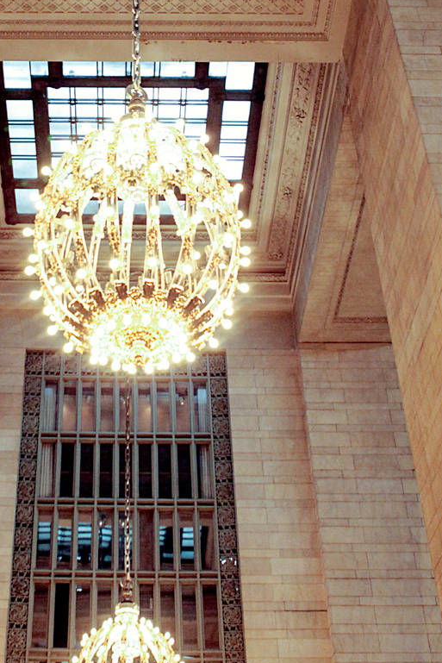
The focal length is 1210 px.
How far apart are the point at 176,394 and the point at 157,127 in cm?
571

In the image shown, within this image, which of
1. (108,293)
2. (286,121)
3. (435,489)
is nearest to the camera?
(108,293)

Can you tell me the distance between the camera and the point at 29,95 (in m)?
9.55

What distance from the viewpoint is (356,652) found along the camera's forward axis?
380 inches

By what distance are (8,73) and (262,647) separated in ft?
15.8

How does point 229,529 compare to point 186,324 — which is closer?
point 186,324

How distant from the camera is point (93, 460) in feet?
34.2

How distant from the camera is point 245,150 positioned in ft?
33.7

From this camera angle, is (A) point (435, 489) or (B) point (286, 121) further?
(B) point (286, 121)

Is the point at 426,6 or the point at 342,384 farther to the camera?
the point at 342,384

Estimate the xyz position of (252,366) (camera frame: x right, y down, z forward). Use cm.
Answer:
(27, 30, 1103)

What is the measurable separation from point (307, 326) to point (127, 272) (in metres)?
6.19

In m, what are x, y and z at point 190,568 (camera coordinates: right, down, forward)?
(-0.26, 1.85, 10.08)

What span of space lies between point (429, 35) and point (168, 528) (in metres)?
4.93

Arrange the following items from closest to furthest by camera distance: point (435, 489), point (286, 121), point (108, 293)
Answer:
point (108, 293)
point (435, 489)
point (286, 121)

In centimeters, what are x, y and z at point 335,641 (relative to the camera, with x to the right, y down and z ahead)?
(83, 227, 970)

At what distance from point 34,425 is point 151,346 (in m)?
6.08

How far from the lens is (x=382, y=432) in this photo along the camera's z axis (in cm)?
1072

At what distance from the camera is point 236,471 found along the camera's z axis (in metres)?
10.5

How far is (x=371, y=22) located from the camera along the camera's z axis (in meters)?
7.57

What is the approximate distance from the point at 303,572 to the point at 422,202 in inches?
174

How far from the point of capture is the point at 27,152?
1016 cm

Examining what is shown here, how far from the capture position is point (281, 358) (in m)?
11.1
